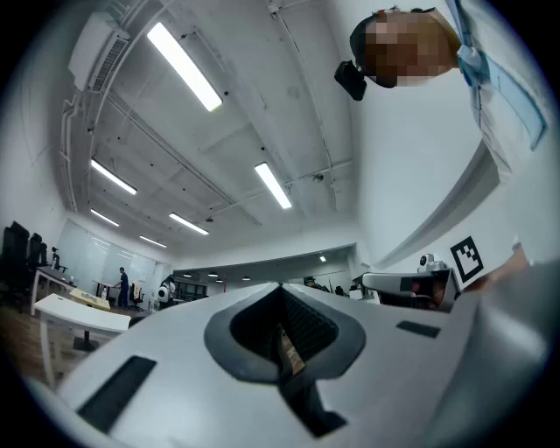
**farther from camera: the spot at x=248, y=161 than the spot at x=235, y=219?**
No.

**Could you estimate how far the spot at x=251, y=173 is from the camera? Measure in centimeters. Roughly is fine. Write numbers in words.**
Two hundred seventy-three centimetres.

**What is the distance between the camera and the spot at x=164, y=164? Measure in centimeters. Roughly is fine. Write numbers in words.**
Two hundred thirty-six centimetres.

